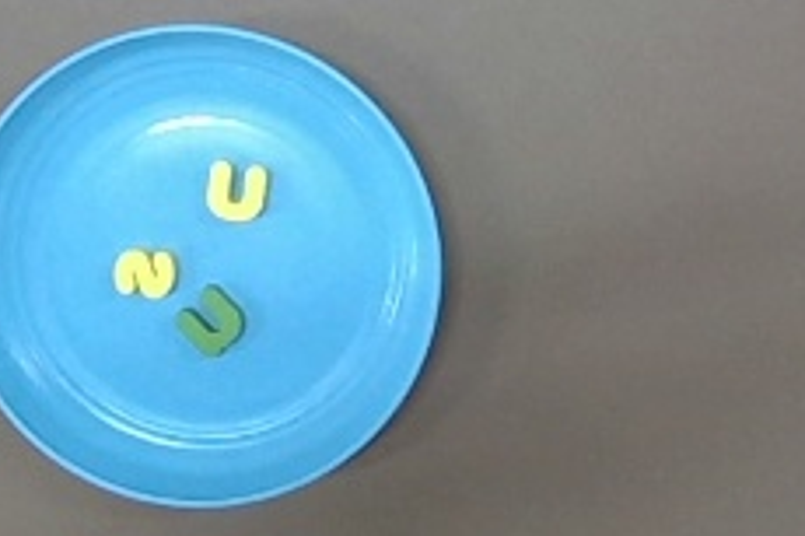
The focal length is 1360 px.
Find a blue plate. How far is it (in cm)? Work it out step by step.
Location: (194, 324)
Edges: (121, 492), (272, 40)
Size in the image = sqrt((272 - 121)^2 + (492 - 40)^2) = 477 px
Real size: about 19.6 cm
Depth = focal length * real size / size in the image = 1360 * 19.6 / 477 = 55.9 cm
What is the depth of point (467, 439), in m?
0.576
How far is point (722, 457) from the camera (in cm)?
57.7
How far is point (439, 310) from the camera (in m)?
0.571
